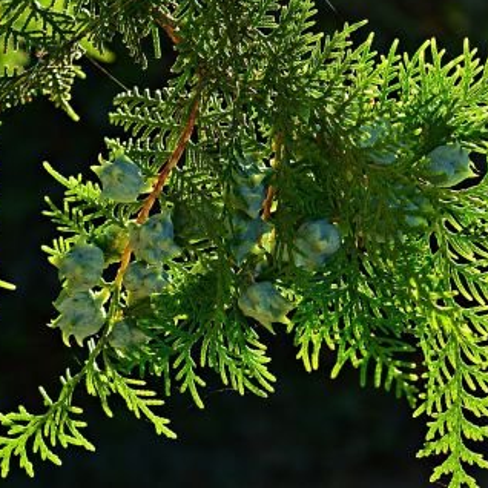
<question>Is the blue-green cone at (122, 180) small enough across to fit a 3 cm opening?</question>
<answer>Yes.</answer>
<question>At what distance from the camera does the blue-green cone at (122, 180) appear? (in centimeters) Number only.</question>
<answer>53.7</answer>
